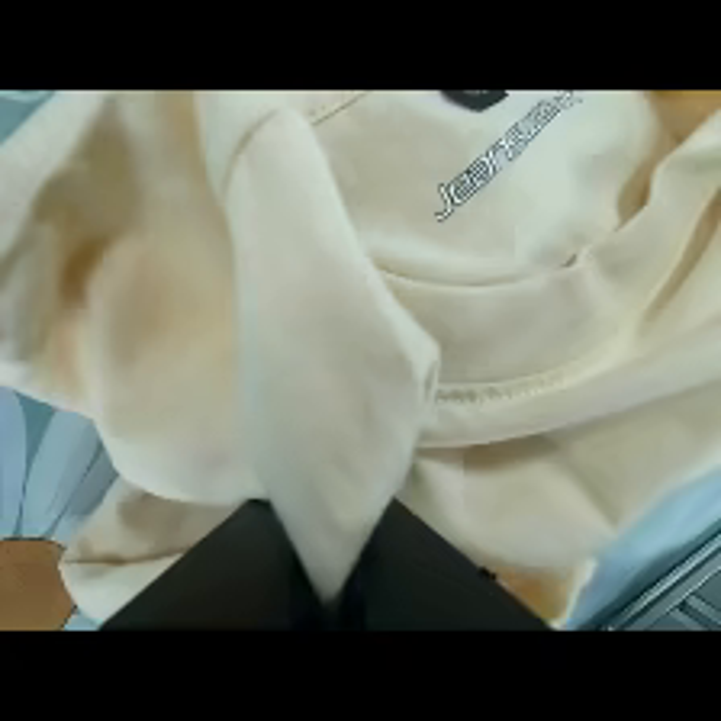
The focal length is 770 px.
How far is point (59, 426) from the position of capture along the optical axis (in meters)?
0.188

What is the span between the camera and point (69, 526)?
7.86 inches

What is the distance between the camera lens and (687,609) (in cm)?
43.6
